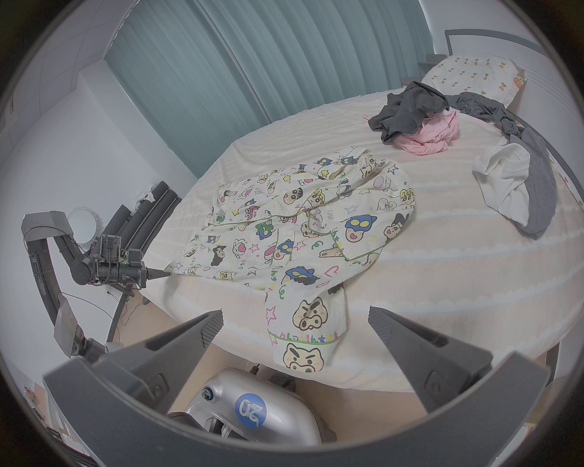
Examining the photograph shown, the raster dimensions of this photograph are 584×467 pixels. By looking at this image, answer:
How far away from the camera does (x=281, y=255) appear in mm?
294

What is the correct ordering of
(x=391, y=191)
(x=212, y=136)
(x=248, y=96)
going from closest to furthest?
(x=391, y=191)
(x=248, y=96)
(x=212, y=136)

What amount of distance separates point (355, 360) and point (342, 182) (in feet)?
1.066

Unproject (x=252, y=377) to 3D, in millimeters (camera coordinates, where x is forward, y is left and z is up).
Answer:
(365, 118, -432)

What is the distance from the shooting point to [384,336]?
7.2 cm

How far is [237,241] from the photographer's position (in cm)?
37.7

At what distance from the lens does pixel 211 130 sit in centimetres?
159.1

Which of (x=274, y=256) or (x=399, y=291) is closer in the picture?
(x=399, y=291)

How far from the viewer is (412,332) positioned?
5.0 cm

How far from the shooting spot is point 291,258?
0.918ft

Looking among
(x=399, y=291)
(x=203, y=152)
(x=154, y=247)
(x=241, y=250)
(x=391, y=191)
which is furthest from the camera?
(x=203, y=152)

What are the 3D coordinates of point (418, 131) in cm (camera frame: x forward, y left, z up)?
(27.8, -31.1, 25.2)

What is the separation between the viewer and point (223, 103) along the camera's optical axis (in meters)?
1.299

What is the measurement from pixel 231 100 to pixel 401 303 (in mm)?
2005

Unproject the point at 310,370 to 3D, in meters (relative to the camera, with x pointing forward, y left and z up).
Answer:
(0.149, -0.022, -0.160)

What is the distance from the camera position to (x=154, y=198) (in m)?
1.723

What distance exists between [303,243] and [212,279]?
23.2cm

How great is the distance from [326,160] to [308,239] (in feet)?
0.833

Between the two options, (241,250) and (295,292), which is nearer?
(295,292)

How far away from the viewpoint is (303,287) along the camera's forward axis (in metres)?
0.206

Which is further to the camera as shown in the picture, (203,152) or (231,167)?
(203,152)

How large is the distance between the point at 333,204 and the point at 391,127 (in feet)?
0.869

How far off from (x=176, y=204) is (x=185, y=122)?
1139mm
